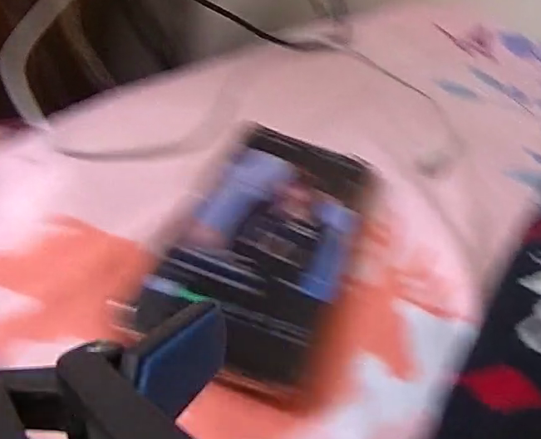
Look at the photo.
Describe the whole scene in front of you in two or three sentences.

A smartphone with its screen lit lies on a pink fabric with orange and white patches, and the view is blurred. Pale cables run across the fabric behind it, along with a dark one near the top. A dark cloth with red and white patterns is at the right edge, and part of my black and blue gripper shows at the lower left.

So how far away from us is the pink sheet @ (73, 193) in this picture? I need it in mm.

302

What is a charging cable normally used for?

It carries power to a device to recharge its battery.

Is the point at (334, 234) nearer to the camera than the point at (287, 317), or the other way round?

point at (287, 317)

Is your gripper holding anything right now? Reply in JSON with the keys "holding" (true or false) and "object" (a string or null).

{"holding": false, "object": null}

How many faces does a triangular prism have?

A triangular prism has five faces.

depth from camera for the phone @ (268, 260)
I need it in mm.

278

